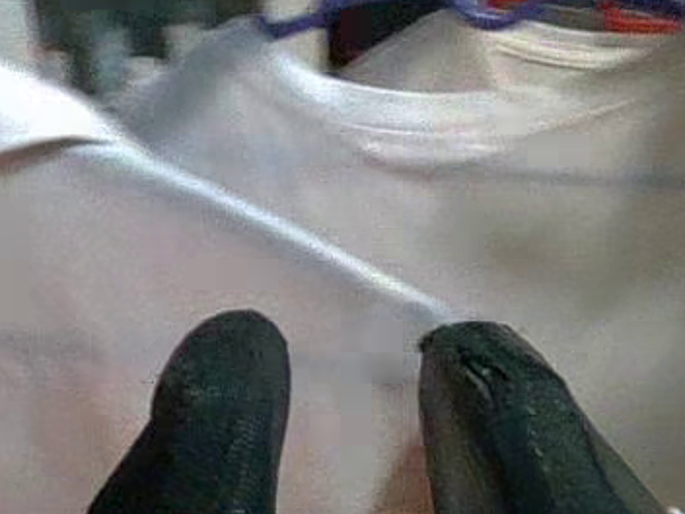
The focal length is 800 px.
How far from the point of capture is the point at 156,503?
0.208ft

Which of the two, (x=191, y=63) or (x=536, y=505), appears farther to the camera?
(x=191, y=63)

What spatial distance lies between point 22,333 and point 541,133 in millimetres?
214

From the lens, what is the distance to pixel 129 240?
0.21m

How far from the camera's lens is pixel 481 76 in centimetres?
39.3

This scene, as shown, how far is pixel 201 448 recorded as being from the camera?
6.8 centimetres

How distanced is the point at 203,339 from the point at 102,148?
132 millimetres

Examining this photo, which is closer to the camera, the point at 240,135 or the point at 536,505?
the point at 536,505

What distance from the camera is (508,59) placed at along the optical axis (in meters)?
0.38

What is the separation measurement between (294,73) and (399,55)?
0.263ft

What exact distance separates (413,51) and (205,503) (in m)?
0.36

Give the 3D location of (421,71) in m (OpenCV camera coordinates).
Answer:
(0.039, -0.093, 0.403)

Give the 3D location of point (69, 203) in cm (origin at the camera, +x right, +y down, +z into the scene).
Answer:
(-7.5, -1.5, 21.3)

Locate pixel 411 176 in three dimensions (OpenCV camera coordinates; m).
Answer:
(0.029, -0.035, 0.349)

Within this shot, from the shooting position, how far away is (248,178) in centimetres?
36.3

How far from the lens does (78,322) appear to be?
22.9cm

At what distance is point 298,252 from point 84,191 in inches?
2.45

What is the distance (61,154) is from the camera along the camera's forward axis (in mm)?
206

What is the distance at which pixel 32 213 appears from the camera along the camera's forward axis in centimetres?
21.5
